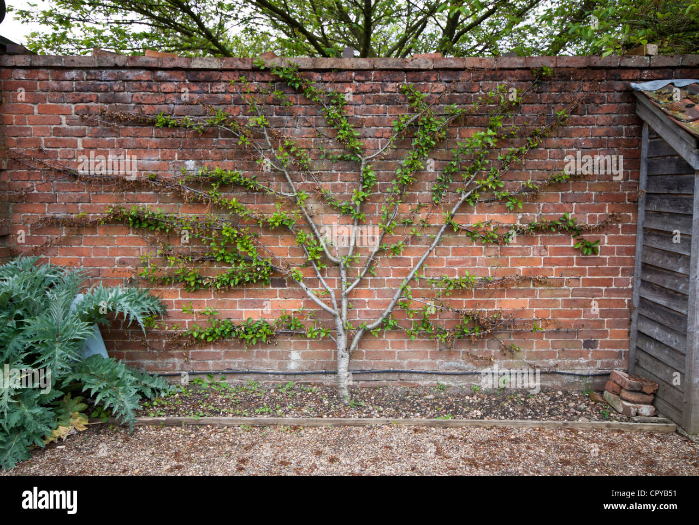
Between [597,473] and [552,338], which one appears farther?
[552,338]

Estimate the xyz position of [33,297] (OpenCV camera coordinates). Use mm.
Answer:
(-2248, 251, 3049)

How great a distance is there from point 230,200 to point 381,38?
20.5ft

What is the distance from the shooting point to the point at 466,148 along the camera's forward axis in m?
3.54

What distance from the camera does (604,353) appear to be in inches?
147

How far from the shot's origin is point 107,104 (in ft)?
11.7

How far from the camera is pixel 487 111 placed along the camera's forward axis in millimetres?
3578

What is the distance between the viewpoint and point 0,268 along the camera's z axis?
3.31 meters

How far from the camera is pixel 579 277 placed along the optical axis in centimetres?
369

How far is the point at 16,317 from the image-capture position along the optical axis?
303 cm

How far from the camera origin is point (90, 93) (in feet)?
11.6

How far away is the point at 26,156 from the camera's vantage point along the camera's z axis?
357cm

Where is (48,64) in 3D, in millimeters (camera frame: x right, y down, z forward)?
(-2445, -1603, 3479)

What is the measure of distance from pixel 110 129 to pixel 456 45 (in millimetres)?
5987

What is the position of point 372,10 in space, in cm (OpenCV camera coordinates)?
(34, -377, 640)

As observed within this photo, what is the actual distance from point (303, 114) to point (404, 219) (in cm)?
123

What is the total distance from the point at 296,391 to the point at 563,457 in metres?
2.08

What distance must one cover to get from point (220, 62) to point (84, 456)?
309 centimetres

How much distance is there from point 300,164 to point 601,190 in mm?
2544

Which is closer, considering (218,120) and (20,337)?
(20,337)

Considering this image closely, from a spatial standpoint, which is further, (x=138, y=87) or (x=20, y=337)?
(x=138, y=87)
